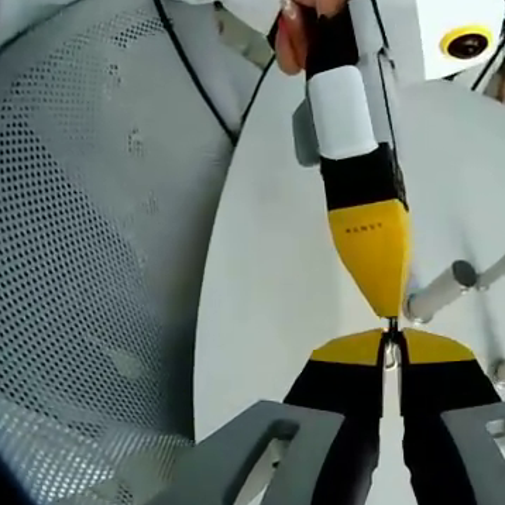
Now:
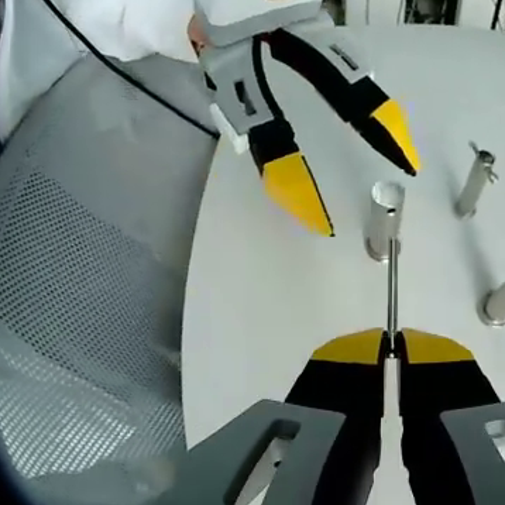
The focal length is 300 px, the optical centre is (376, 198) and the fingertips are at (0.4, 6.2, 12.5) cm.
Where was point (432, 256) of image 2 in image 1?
[456, 321]
